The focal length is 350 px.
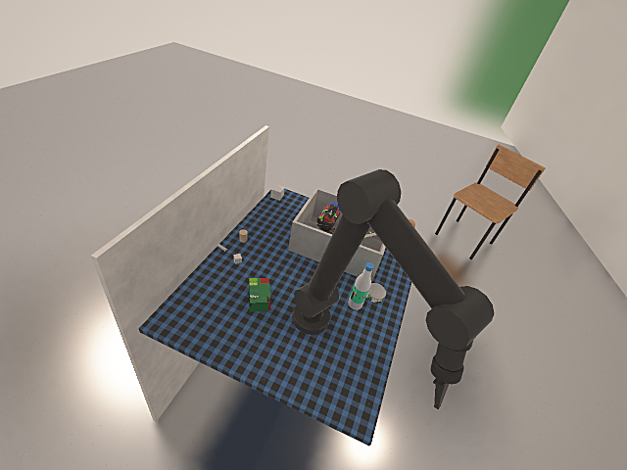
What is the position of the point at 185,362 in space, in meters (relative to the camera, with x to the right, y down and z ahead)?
(-0.684, 0.684, 1.881)

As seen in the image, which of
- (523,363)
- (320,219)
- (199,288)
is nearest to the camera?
(199,288)

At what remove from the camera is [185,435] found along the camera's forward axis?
178.5 centimetres

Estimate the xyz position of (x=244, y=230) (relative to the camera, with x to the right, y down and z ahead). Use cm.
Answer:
(-31.1, -2.0, 158.5)

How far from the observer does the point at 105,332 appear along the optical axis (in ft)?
6.953

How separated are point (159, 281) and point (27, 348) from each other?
128.1 cm

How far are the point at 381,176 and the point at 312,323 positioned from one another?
2.156 feet

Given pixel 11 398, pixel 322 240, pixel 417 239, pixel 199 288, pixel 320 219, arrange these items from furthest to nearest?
pixel 11 398 > pixel 320 219 > pixel 322 240 > pixel 199 288 > pixel 417 239

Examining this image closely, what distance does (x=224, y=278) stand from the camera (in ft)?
4.671

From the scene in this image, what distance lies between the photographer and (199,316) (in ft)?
4.189

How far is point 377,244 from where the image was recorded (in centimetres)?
172.3

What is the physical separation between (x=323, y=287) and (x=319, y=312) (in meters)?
0.167

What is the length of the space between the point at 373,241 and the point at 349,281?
12.22 inches

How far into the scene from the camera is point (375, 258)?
144.8 cm

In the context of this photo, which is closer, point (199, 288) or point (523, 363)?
point (199, 288)

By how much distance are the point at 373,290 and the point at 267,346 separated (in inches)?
19.39

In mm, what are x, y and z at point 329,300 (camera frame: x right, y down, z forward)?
(56, 226, 1221)

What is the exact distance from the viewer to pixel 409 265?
83.6 centimetres

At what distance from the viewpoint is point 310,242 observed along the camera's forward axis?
1.522 metres

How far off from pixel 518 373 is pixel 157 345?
2.262 metres

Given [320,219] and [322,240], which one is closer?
[322,240]

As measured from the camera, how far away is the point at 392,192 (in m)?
0.858
